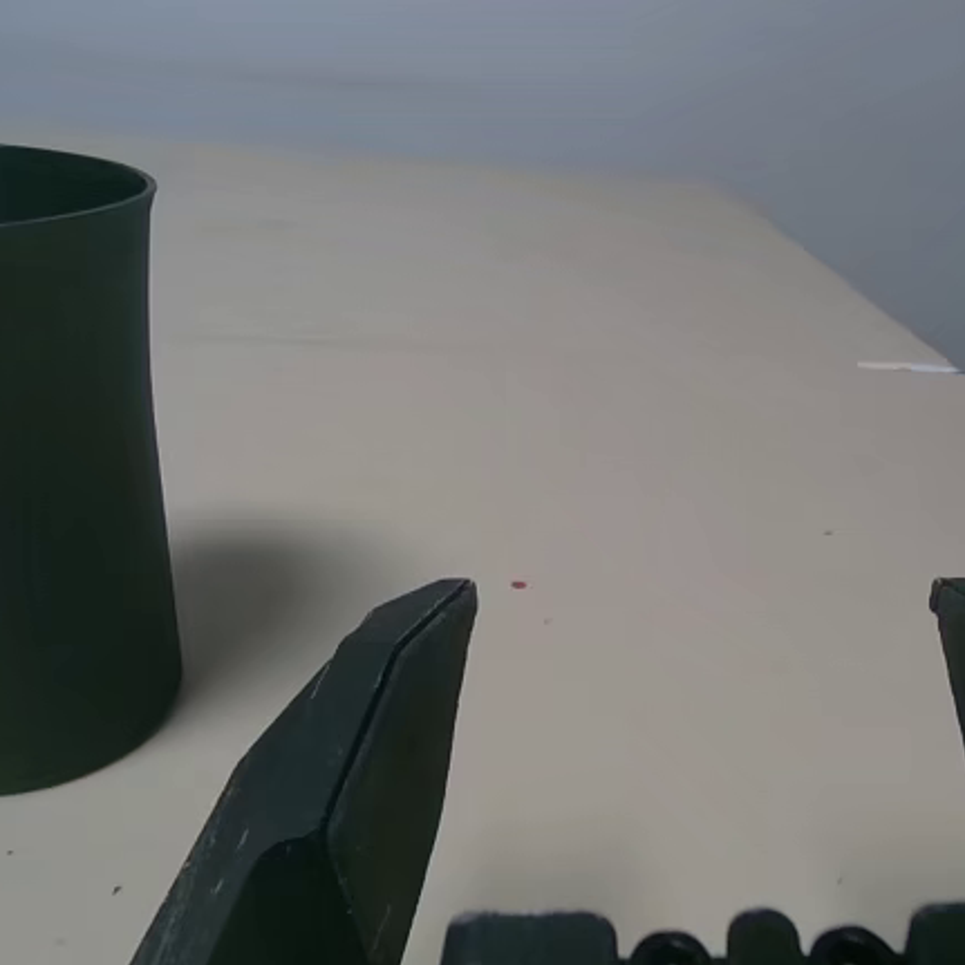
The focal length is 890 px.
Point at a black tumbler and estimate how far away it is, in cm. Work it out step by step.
Position in the image: (45, 661)
Edge pixels: (44, 151), (44, 784)
Size in pixels = 784 - 151 = 633 px
Physical size ~ 13.1 cm
Distance = focal length * physical size / size in pixels = 890 * 13.1 / 633 = 18.4 cm
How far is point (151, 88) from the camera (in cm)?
102.2
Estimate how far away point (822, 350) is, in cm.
50.8
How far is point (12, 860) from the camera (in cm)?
16.7
